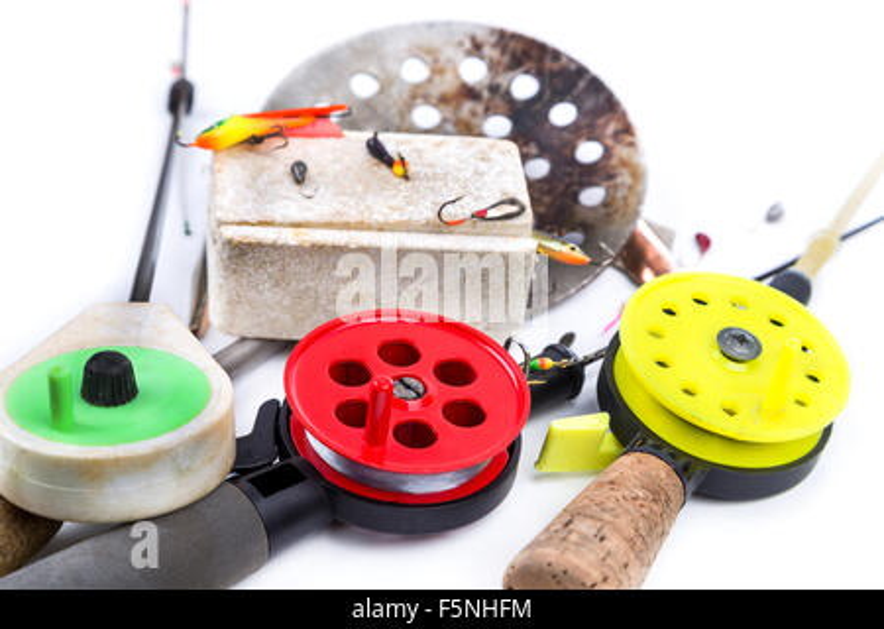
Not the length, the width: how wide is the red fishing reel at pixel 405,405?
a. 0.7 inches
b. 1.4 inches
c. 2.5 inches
c
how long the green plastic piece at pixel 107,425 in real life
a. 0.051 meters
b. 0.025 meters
a
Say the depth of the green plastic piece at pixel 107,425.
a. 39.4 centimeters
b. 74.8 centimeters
a
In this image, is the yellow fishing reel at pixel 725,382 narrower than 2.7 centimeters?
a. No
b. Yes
a
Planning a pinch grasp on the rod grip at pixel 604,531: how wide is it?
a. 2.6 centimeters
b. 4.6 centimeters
a
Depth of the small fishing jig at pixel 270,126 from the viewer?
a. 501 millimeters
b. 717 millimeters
a
